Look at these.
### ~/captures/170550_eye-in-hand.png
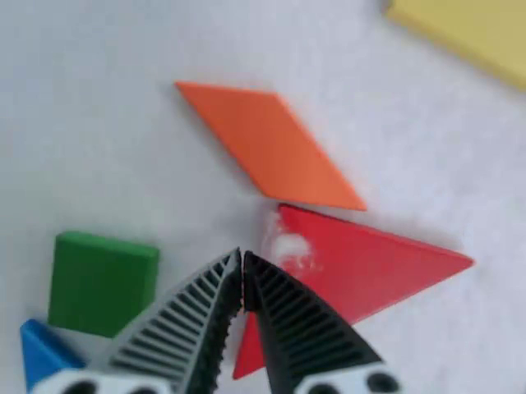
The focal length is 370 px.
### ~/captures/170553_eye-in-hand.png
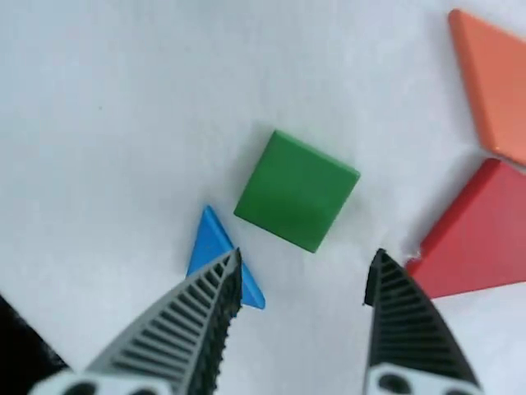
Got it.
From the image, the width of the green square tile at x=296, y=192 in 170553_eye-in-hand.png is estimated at 3.6 centimeters.
